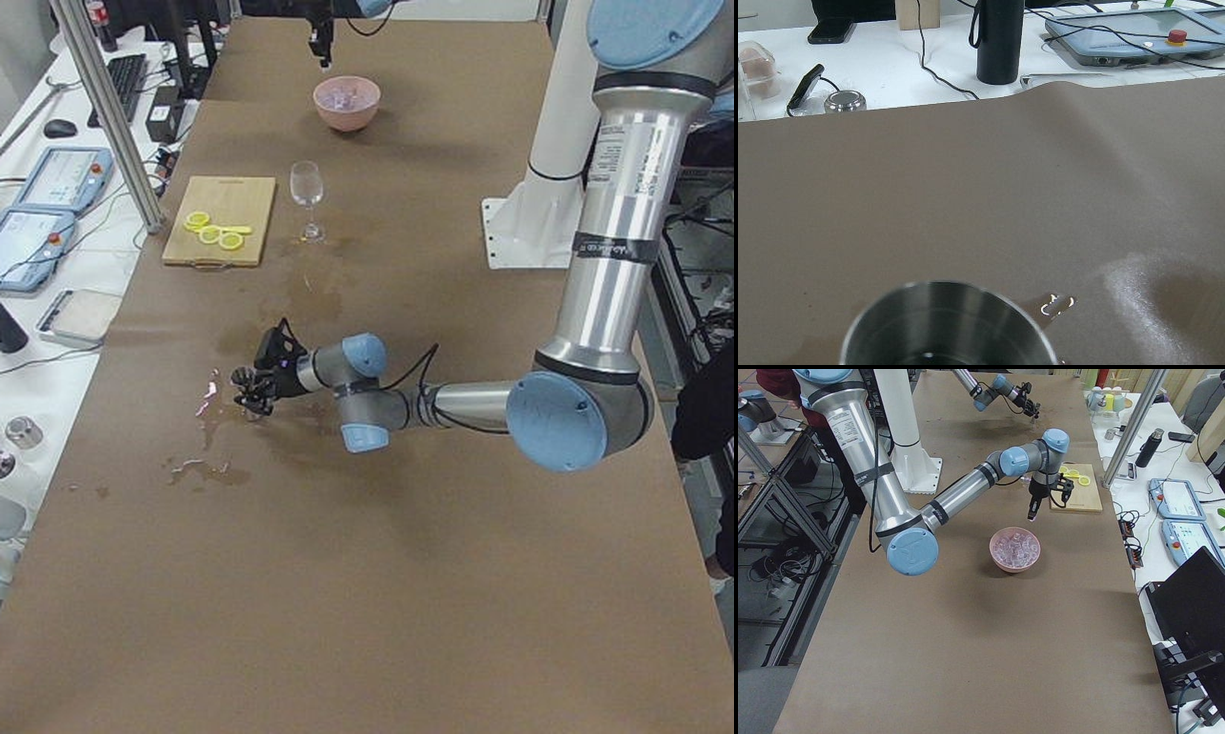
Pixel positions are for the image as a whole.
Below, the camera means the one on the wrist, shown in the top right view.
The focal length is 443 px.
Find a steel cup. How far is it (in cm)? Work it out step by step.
Location: (949, 356)
Endpoints: (842, 345), (1050, 345)
Span in pixels = 1050 - 842 = 208 px
True span ≈ 9.2 cm
Distance from the camera = focal length * true span / span in pixels = 443 * 9.2 / 208 = 19.6 cm
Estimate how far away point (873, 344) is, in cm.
20.7
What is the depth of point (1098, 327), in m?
0.24
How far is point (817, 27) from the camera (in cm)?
101.9
